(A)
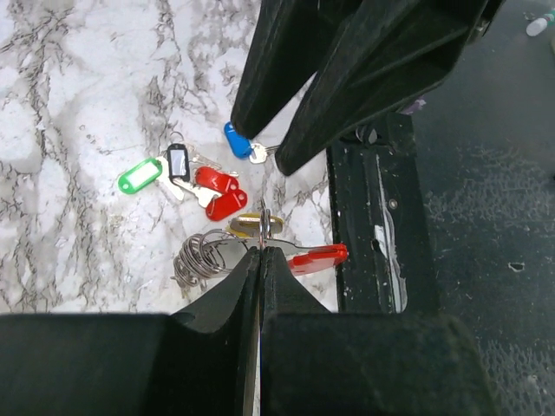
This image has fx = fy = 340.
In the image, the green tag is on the left.
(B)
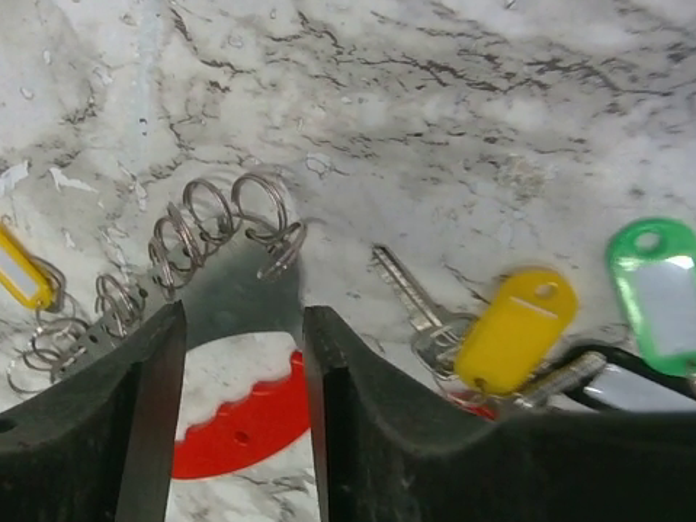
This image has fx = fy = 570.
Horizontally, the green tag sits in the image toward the right.
